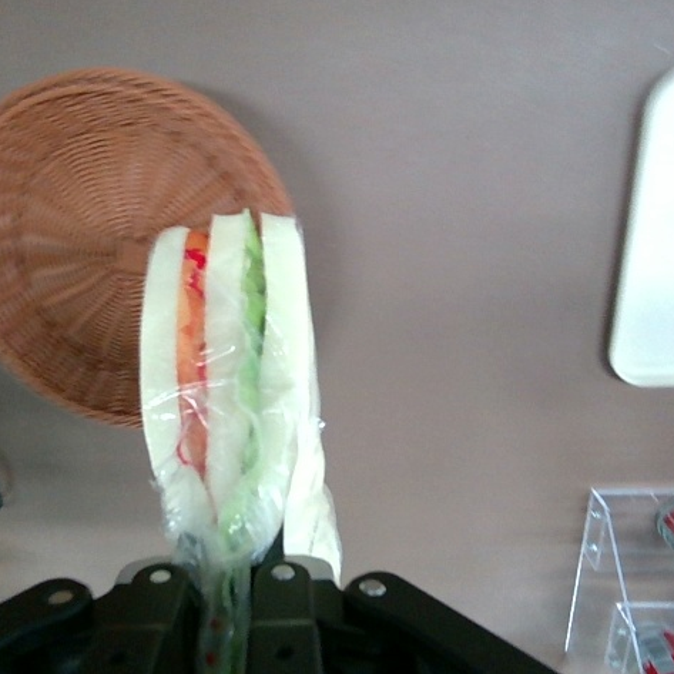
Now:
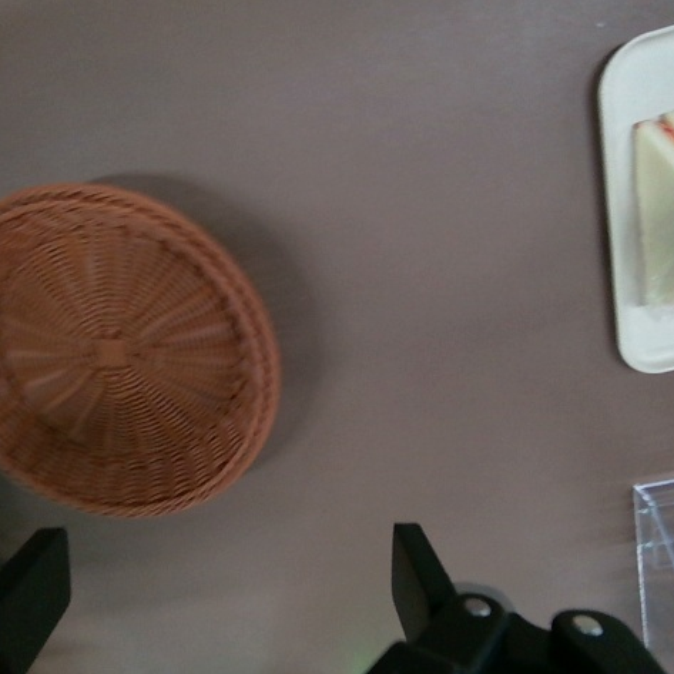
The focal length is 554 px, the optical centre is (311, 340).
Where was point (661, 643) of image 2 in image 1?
[582, 646]
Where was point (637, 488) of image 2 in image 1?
[595, 492]
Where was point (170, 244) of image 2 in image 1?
[218, 160]
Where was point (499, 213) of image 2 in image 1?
[531, 202]
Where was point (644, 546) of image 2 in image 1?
[589, 548]
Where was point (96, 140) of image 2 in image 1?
[166, 42]
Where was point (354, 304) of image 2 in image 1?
[376, 260]
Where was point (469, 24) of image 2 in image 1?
[546, 17]
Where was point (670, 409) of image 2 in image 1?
[641, 423]
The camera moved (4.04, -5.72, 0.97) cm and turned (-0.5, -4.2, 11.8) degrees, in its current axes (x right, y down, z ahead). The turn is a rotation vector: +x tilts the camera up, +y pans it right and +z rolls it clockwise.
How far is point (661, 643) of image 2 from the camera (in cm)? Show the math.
Match in image 1: (582, 646)
Lens distortion: small
With the camera's turn undone = (582, 646) rotated by (0.5, 4.2, -11.8) degrees = (692, 585)
Shift in y = 585 − 643 = -58 px
Pixels from centre = 585 − 340 = 245 px
Depth = (focal length × move down − pixels from centre × move ahead) / shift = (554 × (-5.72) − 245 × 0.97) / (-58) = (-3168.88 − 237.65) / (-58) = -3406.53 / (-58) = 58.7 cm
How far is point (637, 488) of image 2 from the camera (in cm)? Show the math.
Match in image 1: (595, 492)
Lens distortion: small
With the camera's turn undone = (595, 492) rotated by (0.5, 4.2, -11.8) degrees = (674, 425)
Shift in y = 425 − 488 = -63 px
Pixels from centre = 425 − 340 = 85 px
Depth = (focal length × move down − pixels from centre × move ahead) / shift = (554 × (-5.72) − 85 × 0.97) / (-63) = (-3168.88 − 82.45) / (-63) = -3251.33 / (-63) = 51.6 cm
